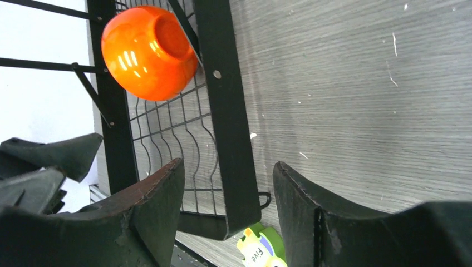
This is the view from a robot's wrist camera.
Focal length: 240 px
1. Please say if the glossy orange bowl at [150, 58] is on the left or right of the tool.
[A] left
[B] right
A
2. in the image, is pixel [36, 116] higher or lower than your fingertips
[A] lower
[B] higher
B
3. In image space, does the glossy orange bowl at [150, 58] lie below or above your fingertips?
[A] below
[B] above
B
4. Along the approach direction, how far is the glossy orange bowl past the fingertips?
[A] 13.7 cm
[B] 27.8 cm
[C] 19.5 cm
A
